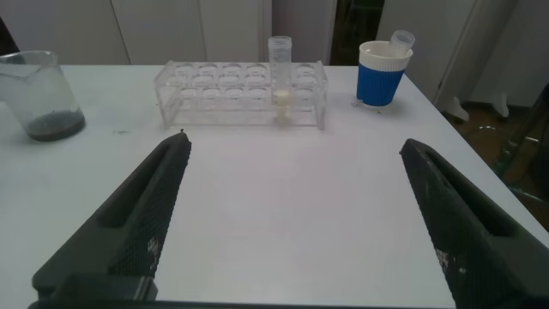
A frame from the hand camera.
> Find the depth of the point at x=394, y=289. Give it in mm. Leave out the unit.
232
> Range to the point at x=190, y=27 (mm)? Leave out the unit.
1285
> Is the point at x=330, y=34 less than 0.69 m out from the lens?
No
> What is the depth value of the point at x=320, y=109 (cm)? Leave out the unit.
39.9
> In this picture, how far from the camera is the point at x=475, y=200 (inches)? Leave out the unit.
3.4
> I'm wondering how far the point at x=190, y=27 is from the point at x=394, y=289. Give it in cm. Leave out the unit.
136.1
